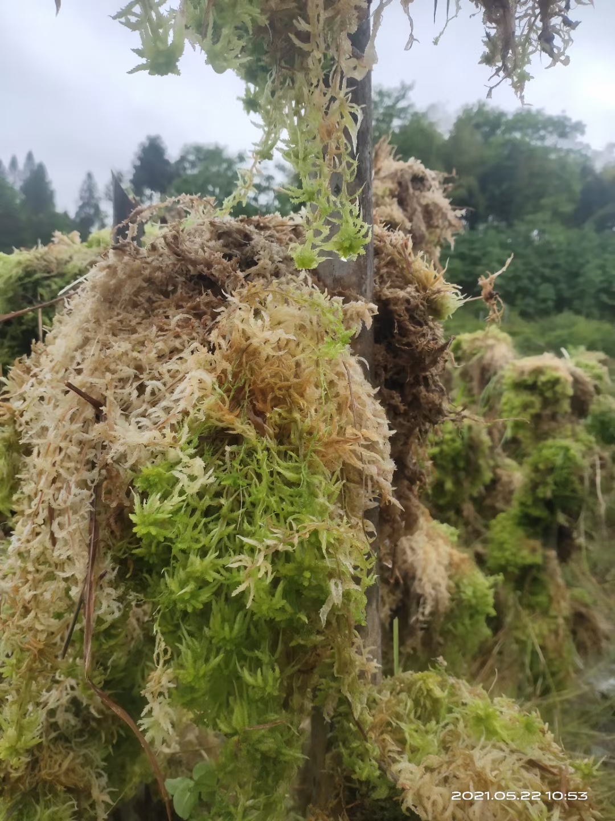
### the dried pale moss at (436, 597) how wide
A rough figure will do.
17cm

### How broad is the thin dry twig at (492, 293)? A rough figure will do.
3cm

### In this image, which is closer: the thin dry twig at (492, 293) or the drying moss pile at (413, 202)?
the thin dry twig

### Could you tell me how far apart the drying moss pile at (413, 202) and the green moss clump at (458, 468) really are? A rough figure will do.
51cm

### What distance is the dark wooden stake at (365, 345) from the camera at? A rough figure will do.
51cm

